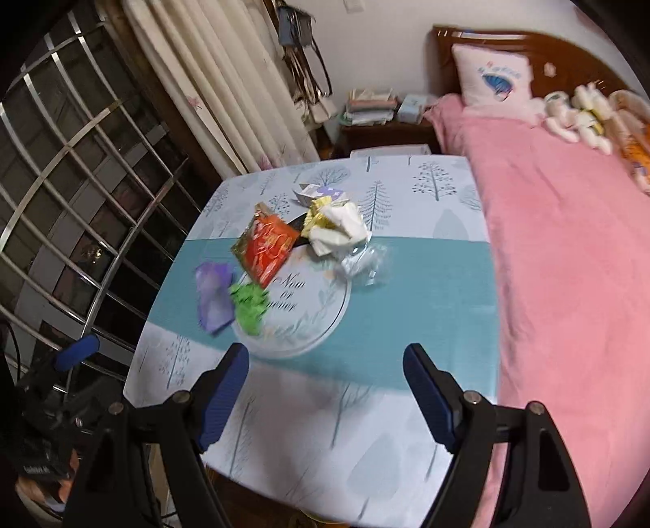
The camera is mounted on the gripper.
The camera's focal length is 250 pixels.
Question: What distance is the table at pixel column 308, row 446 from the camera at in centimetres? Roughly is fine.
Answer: About 25 cm

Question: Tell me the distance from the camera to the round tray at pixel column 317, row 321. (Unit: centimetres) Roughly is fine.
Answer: About 33 cm

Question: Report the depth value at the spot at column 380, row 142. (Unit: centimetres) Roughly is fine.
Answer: About 98 cm

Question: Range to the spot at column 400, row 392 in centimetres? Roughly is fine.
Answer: About 25 cm

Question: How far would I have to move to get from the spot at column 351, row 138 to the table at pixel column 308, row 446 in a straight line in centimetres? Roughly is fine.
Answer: About 114 cm

